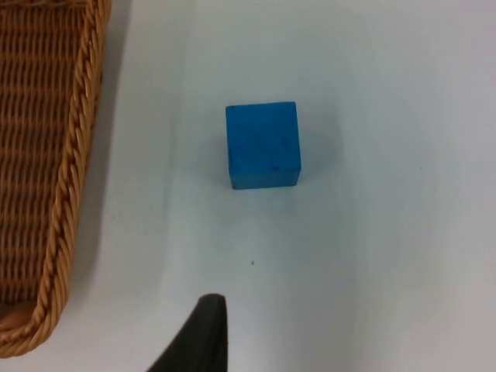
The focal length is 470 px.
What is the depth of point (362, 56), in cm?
38.9
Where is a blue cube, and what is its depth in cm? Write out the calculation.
Position in the image: (263, 144)
Edges: (228, 148), (299, 143)
Span in pixels = sqrt((299 - 228)^2 + (148 - 143)^2) = 71 px
Real span: about 4.8 cm
Distance from the camera = focal length * real span / span in pixels = 470 * 4.8 / 71 = 31.8 cm
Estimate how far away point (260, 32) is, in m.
0.397
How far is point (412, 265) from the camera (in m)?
0.349
